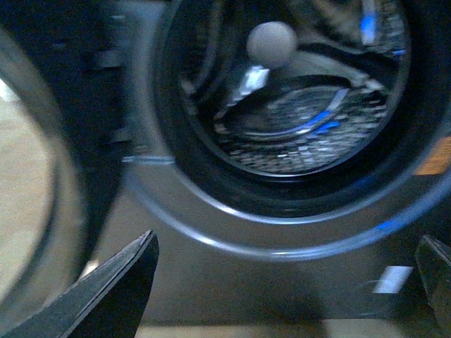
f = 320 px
[INFO] L/R of the washing machine seen at x=198, y=252 w.r.t. gripper: left
[INFO] tool tip to the washing machine seen at x=198, y=252 along axis (millimeters): 321
[INFO] wrist image vertical delta from the gripper axis to the washing machine seen at x=198, y=252 (millimeters; count down as positive): 289
